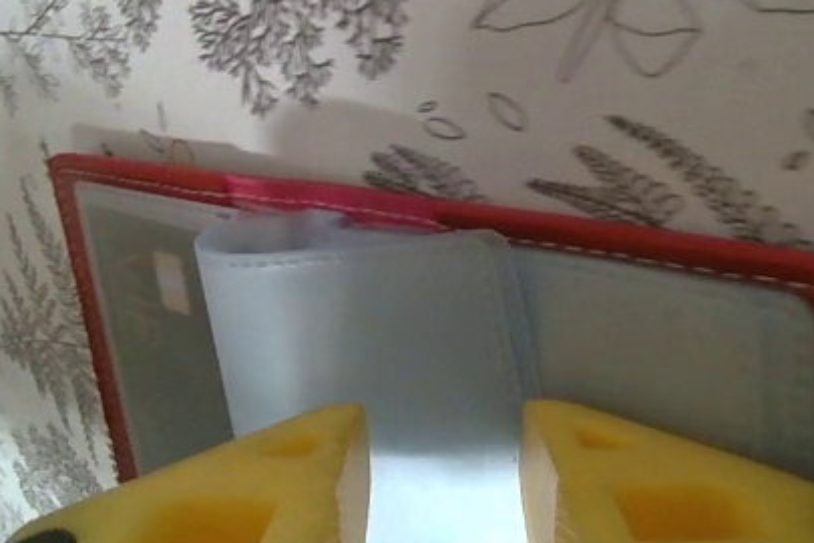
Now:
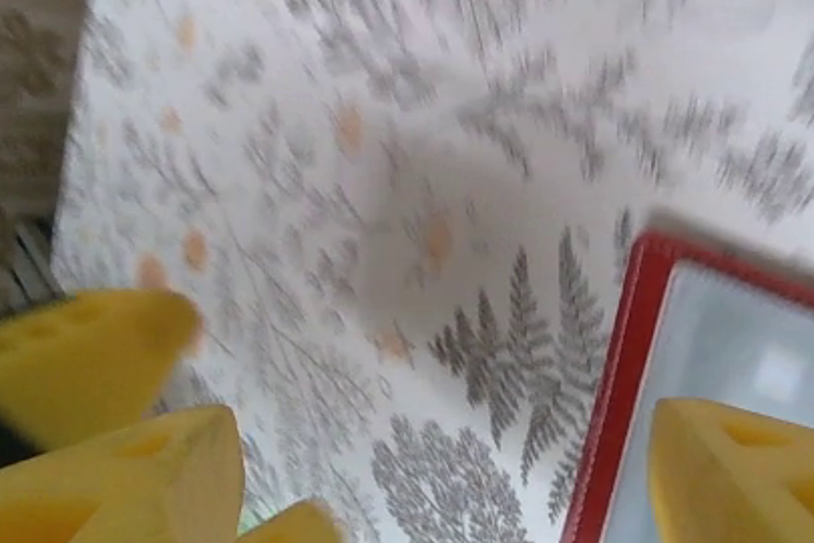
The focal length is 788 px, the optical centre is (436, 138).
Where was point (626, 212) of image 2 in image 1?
[42, 140]
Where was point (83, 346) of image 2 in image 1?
out of view
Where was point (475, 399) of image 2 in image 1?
[42, 388]
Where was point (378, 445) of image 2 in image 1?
[16, 465]
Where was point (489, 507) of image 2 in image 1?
hidden
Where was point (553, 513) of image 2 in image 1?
hidden
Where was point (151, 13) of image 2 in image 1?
out of view
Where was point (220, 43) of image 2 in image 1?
out of view
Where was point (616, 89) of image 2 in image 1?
out of view
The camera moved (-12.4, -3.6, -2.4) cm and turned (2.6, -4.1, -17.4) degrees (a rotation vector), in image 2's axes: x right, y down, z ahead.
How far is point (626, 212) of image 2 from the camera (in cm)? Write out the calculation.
Match in image 1: (42, 140)
Lens distortion: small
With the camera's turn undone = (42, 140) rotated by (-2.6, 4.1, 17.4) degrees = (121, 69)
Parallax in x = 121 - 626 = -505 px
Pixels from centre = 121 - 436 = -315 px
Depth = (focal length * move right - pixels from centre * move ahead) / parallax = (788 * (-12.4) - (-315) * (-2.4)) / (-505) = (-9771.2 - 756) / (-505) = -10527.2 / (-505) = 20.8 cm
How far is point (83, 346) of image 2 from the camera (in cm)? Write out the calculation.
Match in image 1: out of view, so can't triangulate
Depth: about 21.8 cm
